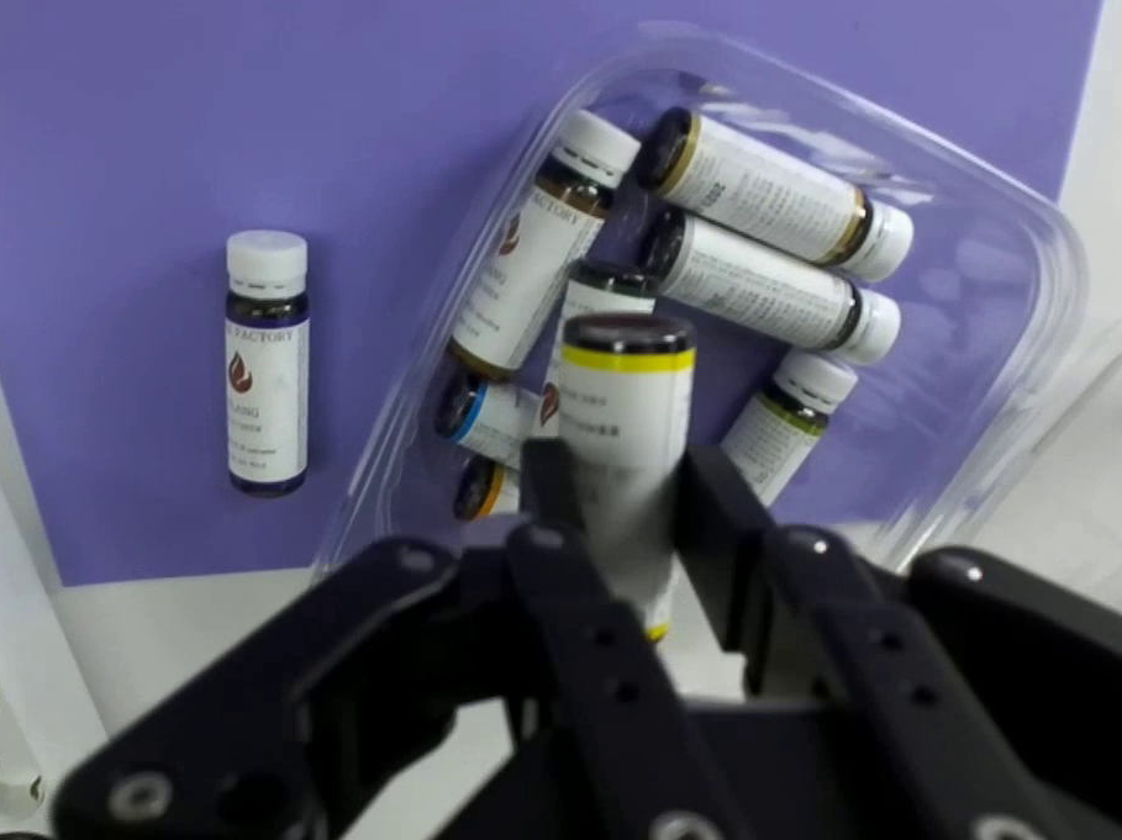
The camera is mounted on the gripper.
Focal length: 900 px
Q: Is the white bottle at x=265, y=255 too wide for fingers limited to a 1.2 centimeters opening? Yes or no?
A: yes
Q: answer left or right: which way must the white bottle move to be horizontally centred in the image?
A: right
